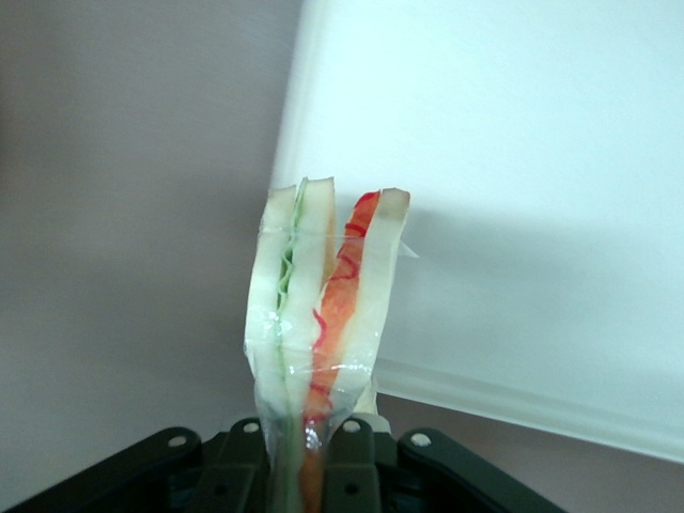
Find the distance between pixel (x=26, y=313) and the camera. I need it in centimeters. Roughly is fine. Use a full sentence. Answer: The camera sees pixel (x=26, y=313) at a depth of 28 centimetres.
What distance is the sandwich at (x=321, y=289) from the camera at, in centimeters? Roughly is fine. Use a full sentence. Answer: The sandwich at (x=321, y=289) has a depth from the camera of 12 centimetres.
Quick one: depth of pixel (x=27, y=93), in centimeters? Roughly is fine. Use a full sentence. Answer: Along the camera's viewing axis, pixel (x=27, y=93) is 23 centimetres out.
What depth does the camera see pixel (x=577, y=309) at, in centimeters? Roughly is fine. Use a full sentence. Answer: The z-distance from the camera to pixel (x=577, y=309) is 25 centimetres.
Tell me the distance between pixel (x=27, y=93) and the sandwich at (x=321, y=289). I need it in centimeters. Roughly is fine. Use a full sentence. Answer: The 3D distance between pixel (x=27, y=93) and the sandwich at (x=321, y=289) comes to 23 centimetres.
Camera-to-pixel (x=27, y=408) range, in centimeters? Roughly is fine. Use a full sentence. Answer: From where the picture was taken, pixel (x=27, y=408) is about 30 centimetres away.
distance from camera to pixel (x=213, y=31), in centimeters? Roughly is fine. Use a full sentence. Answer: Pixel (x=213, y=31) has a depth from the camera of 22 centimetres.
